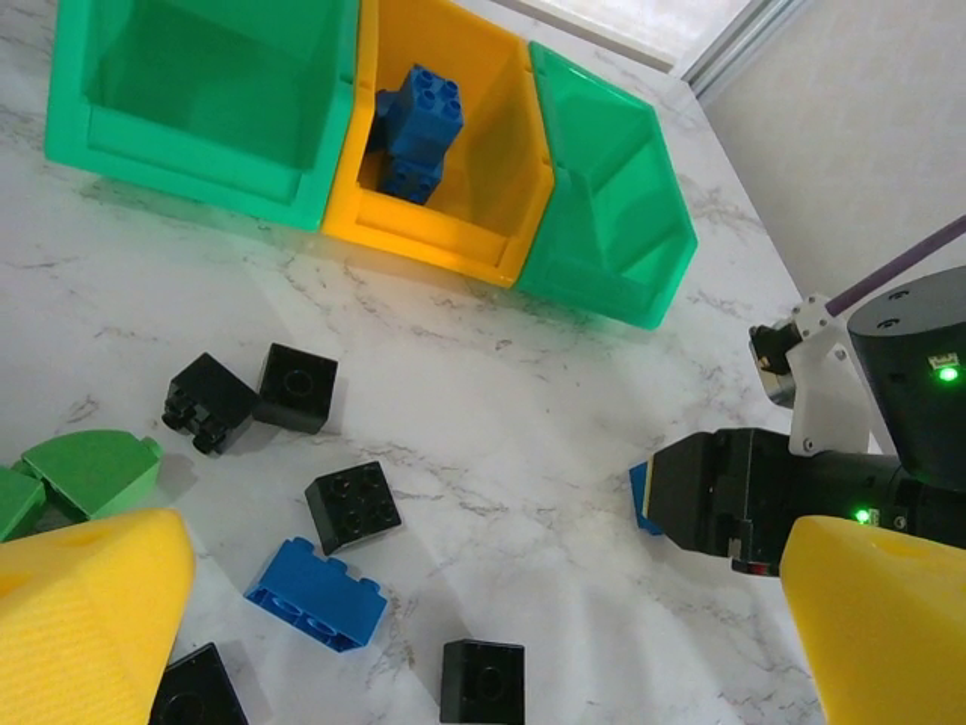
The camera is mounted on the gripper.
remaining fingertip advance to the yellow bin seen at 498,166: 341 millimeters.
